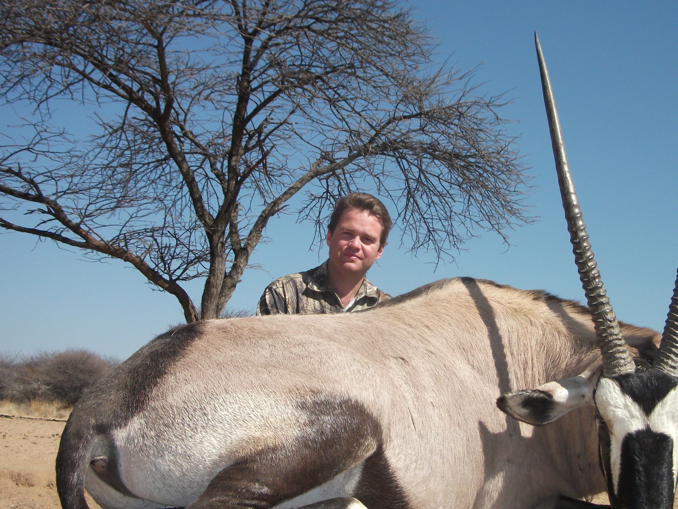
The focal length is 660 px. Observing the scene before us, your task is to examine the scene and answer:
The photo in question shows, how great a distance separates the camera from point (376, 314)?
4303 mm

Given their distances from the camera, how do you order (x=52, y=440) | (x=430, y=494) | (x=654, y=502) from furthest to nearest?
(x=52, y=440) → (x=430, y=494) → (x=654, y=502)

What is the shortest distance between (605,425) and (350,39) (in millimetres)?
7795

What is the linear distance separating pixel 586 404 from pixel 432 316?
1.11 meters

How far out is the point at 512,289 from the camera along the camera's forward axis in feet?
15.3

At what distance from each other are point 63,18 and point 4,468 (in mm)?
5258

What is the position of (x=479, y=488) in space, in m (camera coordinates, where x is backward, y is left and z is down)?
(-3.81, -0.83, 1.38)

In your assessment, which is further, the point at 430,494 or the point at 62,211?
the point at 62,211

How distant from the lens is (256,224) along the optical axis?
32.9 feet

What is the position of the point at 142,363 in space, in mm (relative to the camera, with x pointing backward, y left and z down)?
(-3651, 1075, 595)

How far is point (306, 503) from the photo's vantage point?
136 inches

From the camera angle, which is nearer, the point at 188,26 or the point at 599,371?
the point at 599,371

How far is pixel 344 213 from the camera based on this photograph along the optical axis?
571 centimetres

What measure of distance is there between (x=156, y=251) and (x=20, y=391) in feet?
37.3

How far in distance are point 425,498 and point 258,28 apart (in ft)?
22.2

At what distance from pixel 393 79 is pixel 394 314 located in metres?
6.46

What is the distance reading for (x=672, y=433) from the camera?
3.14m

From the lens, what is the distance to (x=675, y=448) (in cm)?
315

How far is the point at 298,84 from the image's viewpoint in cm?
956

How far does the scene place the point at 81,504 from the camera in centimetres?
318

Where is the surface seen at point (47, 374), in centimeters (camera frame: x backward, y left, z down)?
(-1877, 813, 336)

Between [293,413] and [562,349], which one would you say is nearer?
[293,413]

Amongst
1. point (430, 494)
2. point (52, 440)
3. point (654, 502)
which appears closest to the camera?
point (654, 502)
